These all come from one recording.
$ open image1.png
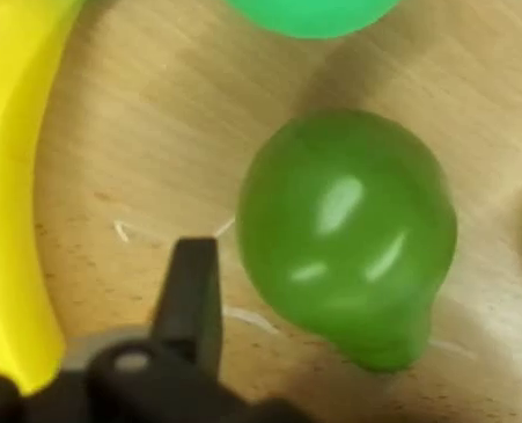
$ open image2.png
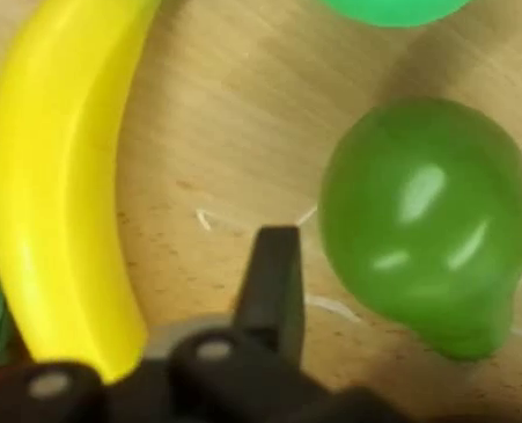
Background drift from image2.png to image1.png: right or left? left
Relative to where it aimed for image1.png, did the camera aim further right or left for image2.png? left
